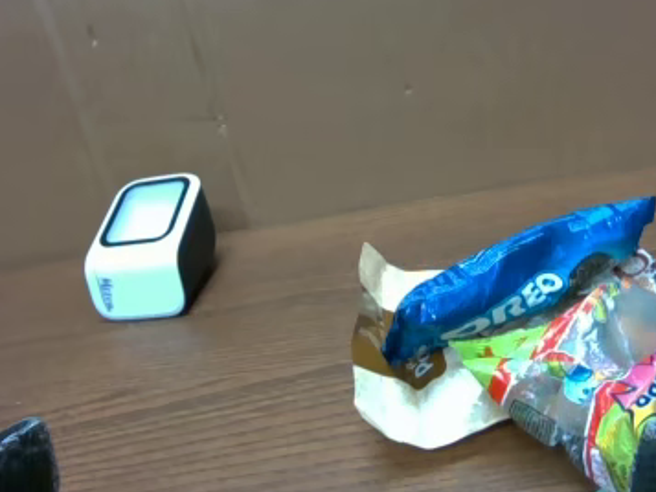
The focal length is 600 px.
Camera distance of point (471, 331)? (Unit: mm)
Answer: Around 342 millimeters.
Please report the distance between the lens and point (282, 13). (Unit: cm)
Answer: Around 55.0 centimeters.
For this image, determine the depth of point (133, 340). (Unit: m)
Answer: Around 0.494 meters.
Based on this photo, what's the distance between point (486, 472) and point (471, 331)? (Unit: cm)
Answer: Around 7.7 centimeters.
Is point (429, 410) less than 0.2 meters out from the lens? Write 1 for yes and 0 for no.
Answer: 0
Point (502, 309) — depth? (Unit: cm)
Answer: Around 34.6 centimeters.
